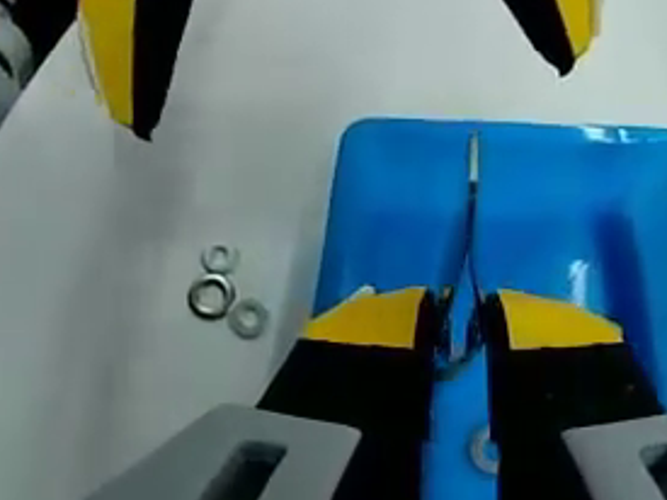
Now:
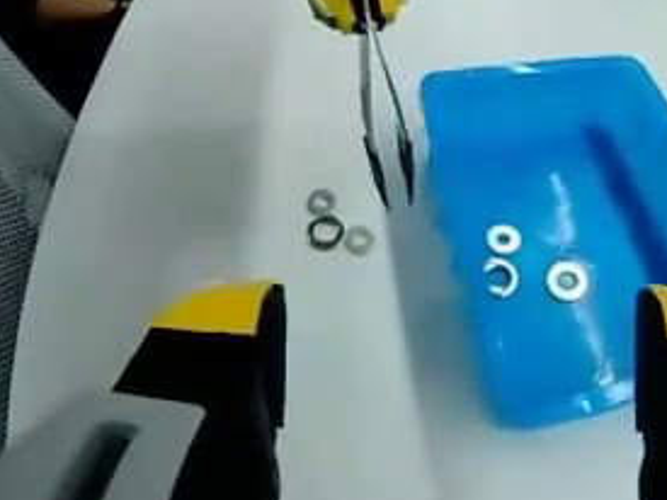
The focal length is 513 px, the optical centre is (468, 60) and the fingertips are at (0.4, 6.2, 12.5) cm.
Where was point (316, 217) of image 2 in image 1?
[210, 276]
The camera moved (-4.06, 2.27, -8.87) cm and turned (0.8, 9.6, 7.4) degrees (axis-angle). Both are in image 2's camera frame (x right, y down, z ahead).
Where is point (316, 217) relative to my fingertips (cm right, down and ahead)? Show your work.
In image 1: (210, 276)
Lens distortion: too large to triangulate
Depth by eye ≈ 24.0 cm
Right of the camera ≈ -7.6 cm
Down from the camera ≈ 7.8 cm
Offset = (right, down, depth) - fingertips = (-7.6, 7.8, 24.0) - (0.4, 6.2, 12.5) = (-8.0, 1.6, 11.5) cm
Between the fingers? no
